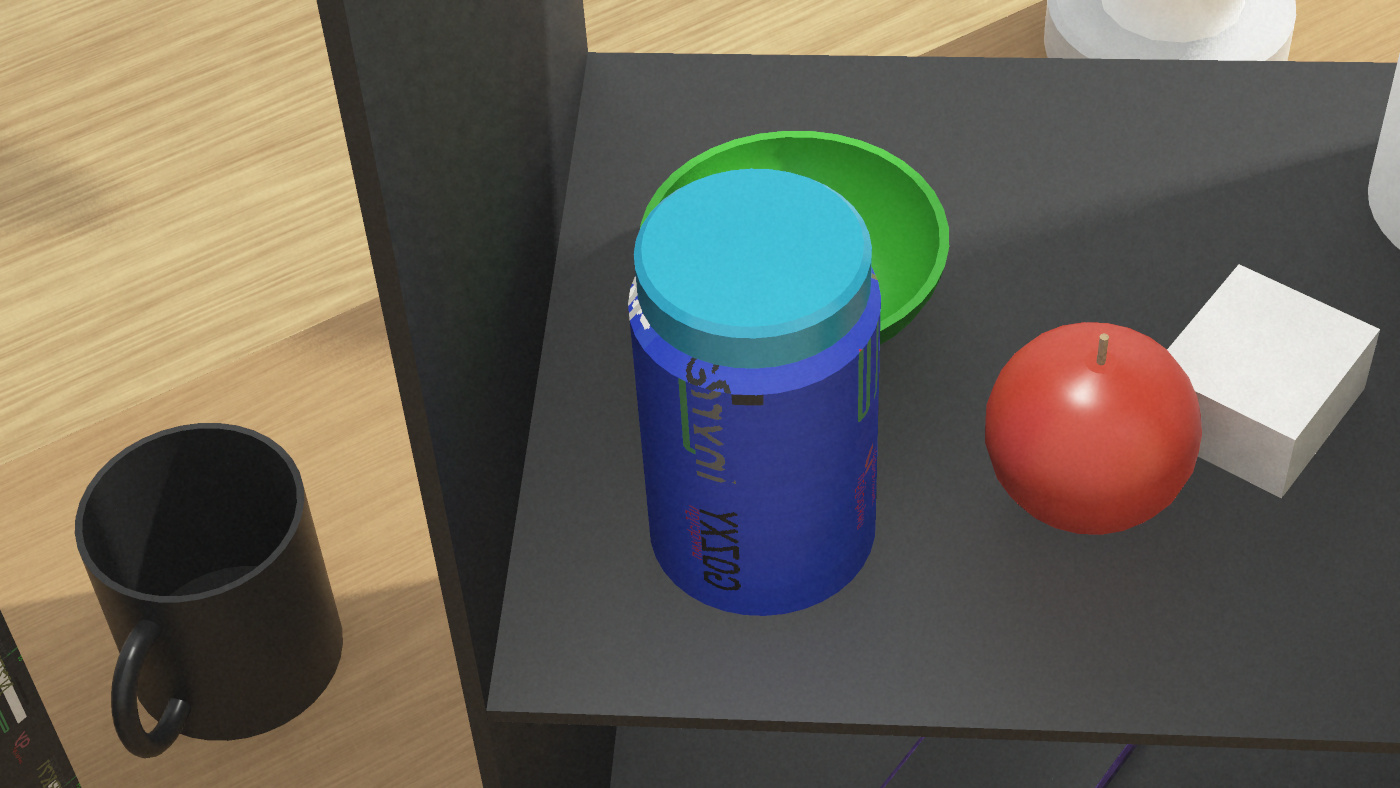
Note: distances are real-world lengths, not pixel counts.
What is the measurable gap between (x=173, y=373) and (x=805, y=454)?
146.5 cm

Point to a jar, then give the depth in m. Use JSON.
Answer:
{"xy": [757, 389], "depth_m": 0.574}

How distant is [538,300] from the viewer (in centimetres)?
71.2

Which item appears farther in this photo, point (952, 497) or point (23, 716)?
point (23, 716)

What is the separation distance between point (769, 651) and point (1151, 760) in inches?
13.61

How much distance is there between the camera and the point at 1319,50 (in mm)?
1227

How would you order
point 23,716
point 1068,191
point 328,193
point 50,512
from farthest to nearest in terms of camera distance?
point 328,193 > point 50,512 > point 23,716 > point 1068,191

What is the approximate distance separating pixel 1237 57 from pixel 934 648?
0.620 meters

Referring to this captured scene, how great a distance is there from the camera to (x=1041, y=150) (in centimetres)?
77.2

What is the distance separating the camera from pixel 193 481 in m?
0.978

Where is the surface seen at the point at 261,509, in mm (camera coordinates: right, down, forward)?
(-188, 49, 991)

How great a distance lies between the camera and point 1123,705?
0.627 meters

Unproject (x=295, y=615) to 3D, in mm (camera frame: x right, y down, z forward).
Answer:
(-164, 90, 938)

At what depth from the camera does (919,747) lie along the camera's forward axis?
937 millimetres

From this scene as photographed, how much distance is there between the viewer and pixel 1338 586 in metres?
0.650

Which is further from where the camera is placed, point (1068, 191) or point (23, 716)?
point (23, 716)

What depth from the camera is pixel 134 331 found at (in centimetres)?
201.5

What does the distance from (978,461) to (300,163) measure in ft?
5.082
